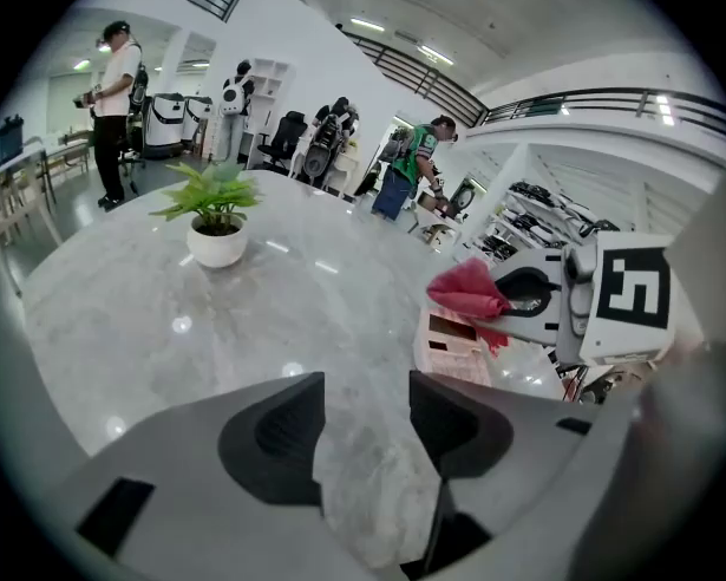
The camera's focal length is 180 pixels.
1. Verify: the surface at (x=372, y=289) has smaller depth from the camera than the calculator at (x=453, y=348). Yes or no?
No
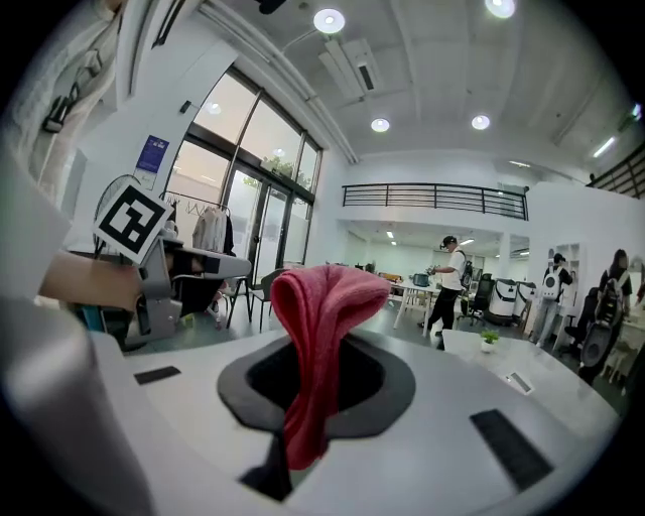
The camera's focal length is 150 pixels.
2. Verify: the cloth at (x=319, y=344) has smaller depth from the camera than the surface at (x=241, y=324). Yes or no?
Yes
